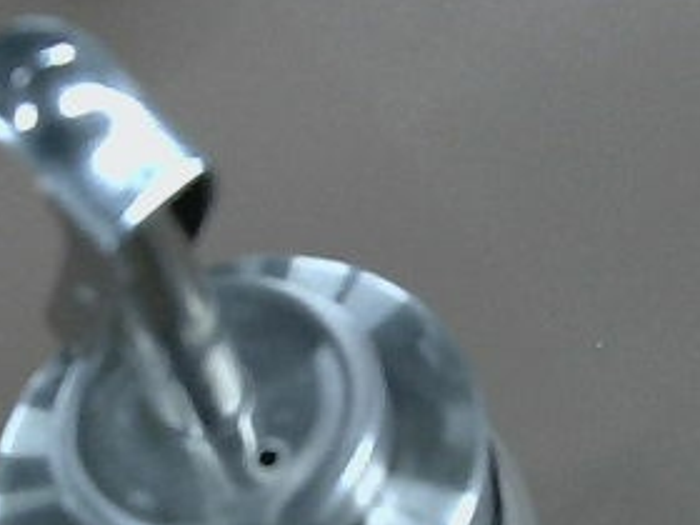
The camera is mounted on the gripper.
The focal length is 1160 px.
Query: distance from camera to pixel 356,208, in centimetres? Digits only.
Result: 35
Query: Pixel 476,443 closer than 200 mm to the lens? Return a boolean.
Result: True
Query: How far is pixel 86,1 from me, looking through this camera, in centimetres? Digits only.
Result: 44
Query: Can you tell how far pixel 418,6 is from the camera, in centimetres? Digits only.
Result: 41
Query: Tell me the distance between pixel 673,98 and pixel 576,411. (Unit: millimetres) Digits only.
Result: 116
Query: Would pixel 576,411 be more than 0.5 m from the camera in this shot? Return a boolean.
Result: False
